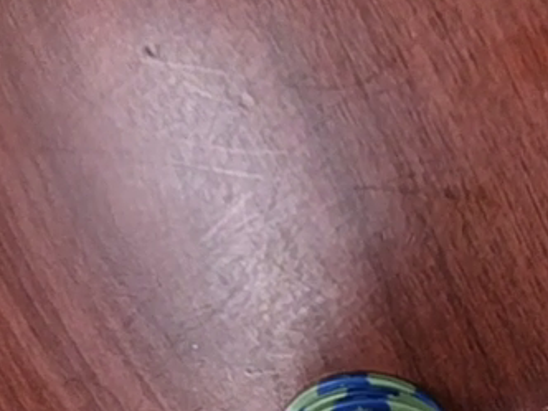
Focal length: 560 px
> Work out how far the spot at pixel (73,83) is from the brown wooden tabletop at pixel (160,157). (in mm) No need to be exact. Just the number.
28
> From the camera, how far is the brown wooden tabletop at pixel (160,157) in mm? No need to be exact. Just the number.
115
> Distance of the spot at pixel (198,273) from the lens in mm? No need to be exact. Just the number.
117
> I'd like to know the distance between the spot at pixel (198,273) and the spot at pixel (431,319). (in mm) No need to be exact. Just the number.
49
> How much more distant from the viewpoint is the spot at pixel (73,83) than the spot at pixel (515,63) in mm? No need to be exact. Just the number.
25
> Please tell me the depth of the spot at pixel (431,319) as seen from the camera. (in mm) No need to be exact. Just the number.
105
